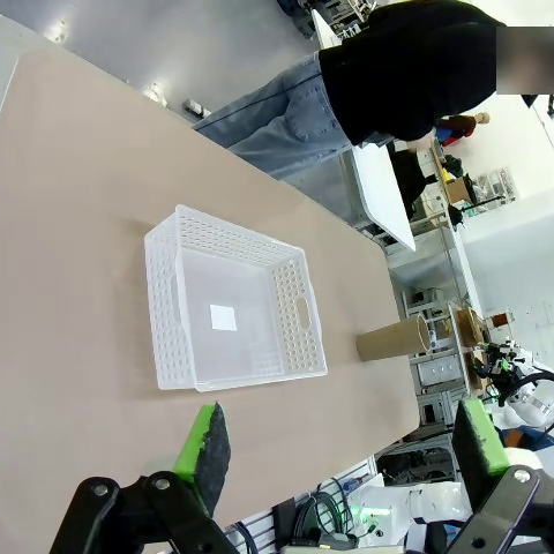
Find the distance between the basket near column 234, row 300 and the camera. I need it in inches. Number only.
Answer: 24.3
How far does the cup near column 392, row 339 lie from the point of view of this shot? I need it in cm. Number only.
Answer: 93.8
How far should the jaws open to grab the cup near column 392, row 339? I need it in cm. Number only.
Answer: 7.3
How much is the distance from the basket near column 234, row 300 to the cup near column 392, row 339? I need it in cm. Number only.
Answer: 44.1
